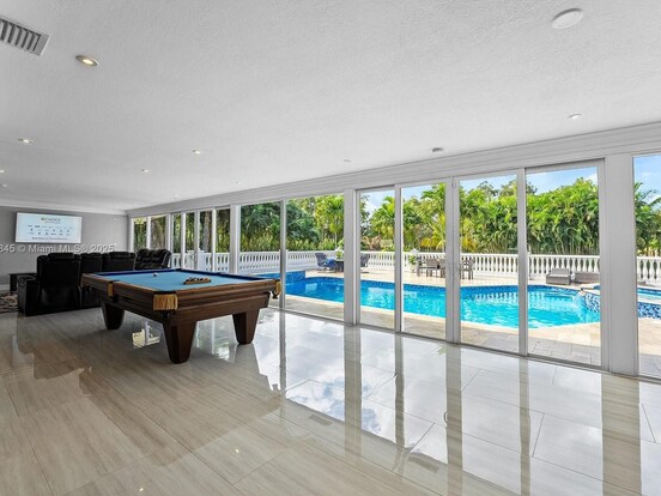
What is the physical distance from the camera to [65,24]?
1.89 m

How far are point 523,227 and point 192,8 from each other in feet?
12.5

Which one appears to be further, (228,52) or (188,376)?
(188,376)

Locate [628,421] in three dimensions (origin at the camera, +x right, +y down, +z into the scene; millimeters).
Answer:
(2169, 1258, 2280)

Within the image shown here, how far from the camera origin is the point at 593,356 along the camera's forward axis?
11.4 ft

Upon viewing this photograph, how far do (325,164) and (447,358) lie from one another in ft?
10.2

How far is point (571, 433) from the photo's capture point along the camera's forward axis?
2137 mm

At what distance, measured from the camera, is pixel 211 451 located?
2.04 m

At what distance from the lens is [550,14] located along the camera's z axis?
1.69 meters

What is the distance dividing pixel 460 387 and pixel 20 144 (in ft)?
18.5

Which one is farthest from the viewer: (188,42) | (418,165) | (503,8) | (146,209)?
(146,209)

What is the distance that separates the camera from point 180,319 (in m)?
3.42

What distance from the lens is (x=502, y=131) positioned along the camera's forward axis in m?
3.34

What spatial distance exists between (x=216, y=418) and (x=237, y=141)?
2.91 meters

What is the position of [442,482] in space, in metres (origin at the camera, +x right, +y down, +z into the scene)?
(0.61, 1.26, 1.73)

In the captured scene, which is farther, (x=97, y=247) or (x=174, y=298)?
(x=97, y=247)

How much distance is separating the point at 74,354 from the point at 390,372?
3.59 metres

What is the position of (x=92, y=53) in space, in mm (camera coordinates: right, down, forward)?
(-1505, -1238, 2156)

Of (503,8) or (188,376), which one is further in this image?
(188,376)

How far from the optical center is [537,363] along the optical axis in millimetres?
3476

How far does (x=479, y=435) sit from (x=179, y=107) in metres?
3.52

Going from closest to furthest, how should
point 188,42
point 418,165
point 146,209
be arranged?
point 188,42, point 418,165, point 146,209

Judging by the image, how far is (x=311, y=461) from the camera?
6.32ft
